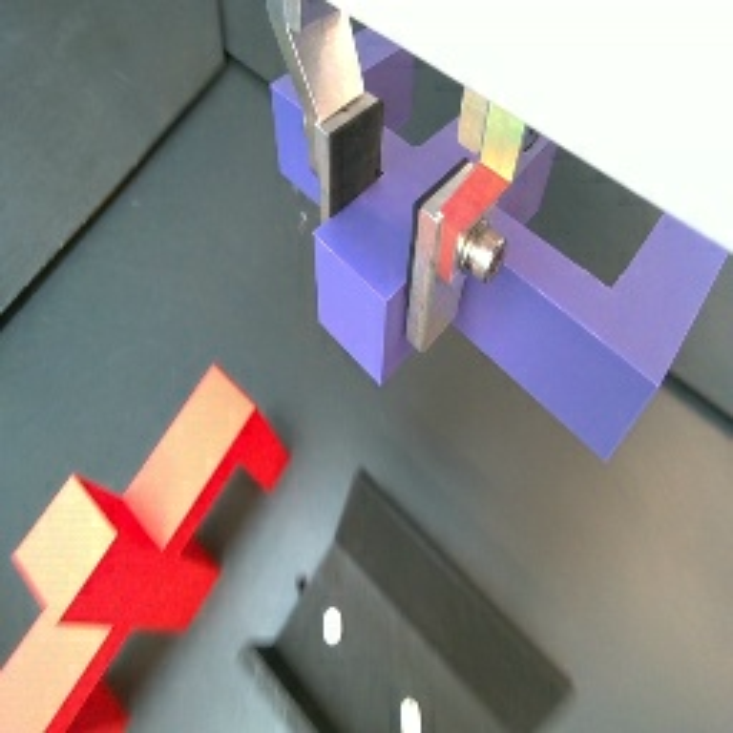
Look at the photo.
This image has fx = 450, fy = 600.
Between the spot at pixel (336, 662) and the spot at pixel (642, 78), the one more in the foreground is the spot at pixel (642, 78).
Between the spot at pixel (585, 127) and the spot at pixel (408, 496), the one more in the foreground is the spot at pixel (585, 127).
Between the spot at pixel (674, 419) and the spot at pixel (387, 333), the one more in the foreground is the spot at pixel (387, 333).
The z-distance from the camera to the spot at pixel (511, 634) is 0.199 m.
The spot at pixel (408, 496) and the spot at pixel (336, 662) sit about 0.077 m from each other.
